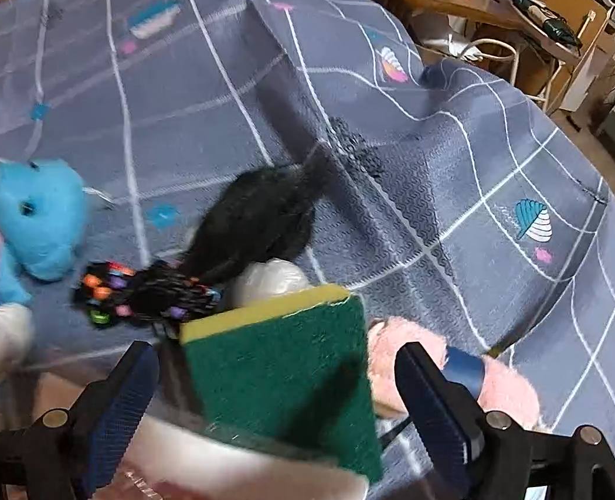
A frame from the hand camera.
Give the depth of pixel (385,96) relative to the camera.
34.6 cm.

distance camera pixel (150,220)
22.2 cm.

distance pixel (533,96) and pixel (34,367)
202.9 cm.

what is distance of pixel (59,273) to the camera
17.1 cm.

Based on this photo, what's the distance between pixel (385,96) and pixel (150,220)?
26.4 cm.

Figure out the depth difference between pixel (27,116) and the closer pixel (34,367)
13.5 cm.

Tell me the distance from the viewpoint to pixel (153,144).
26.0 cm.

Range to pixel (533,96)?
145.1 cm.

